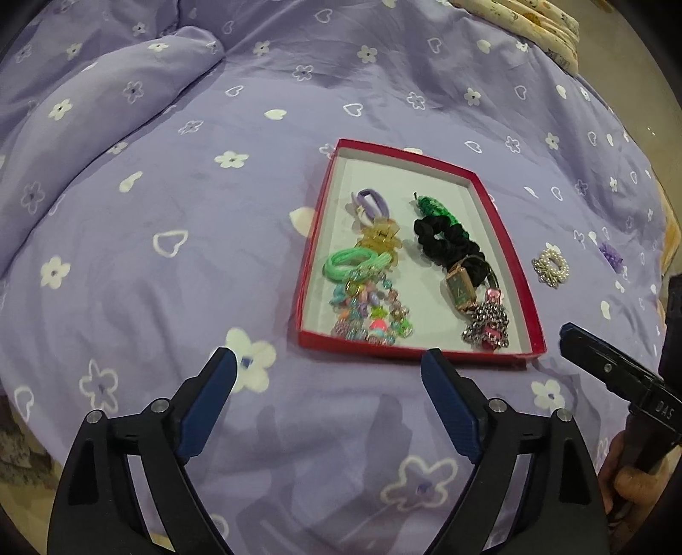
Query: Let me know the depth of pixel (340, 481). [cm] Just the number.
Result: 10.7
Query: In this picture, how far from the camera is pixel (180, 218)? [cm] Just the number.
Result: 23.0
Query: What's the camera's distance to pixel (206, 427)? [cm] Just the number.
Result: 7.2
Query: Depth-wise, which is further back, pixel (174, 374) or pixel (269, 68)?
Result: pixel (269, 68)
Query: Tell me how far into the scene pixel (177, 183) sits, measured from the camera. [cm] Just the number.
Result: 25.9
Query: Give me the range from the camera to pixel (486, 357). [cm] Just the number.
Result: 16.3
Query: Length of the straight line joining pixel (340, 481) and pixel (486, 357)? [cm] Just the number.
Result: 13.2
